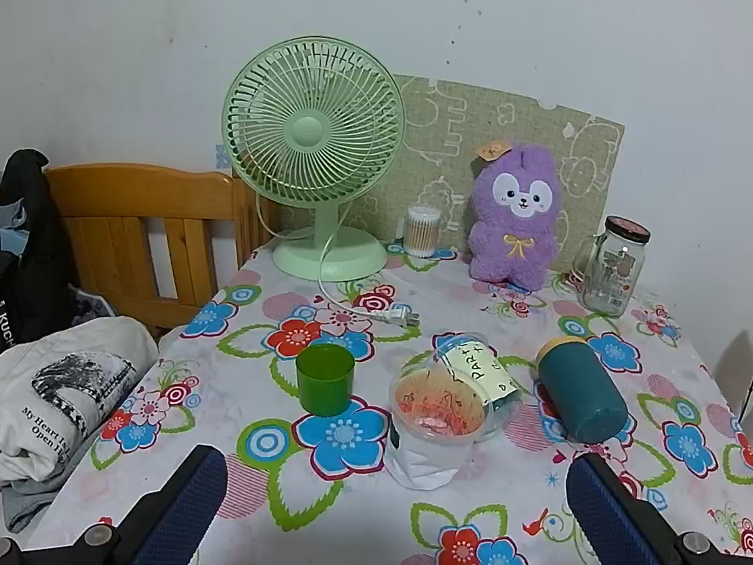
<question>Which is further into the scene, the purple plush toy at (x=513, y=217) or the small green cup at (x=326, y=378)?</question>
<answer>The purple plush toy is farther.</answer>
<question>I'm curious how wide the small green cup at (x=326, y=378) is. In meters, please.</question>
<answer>Around 0.047 meters, I'd say.</answer>
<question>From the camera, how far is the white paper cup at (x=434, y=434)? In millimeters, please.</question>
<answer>It's roughly 262 millimeters from the lens.</answer>
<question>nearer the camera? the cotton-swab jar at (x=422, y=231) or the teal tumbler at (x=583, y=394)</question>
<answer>The teal tumbler is nearer.</answer>
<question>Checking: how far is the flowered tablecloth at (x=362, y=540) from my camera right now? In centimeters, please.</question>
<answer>About 26.7 centimeters.</answer>
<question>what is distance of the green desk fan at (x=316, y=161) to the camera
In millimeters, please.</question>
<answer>The depth is 437 millimeters.</answer>
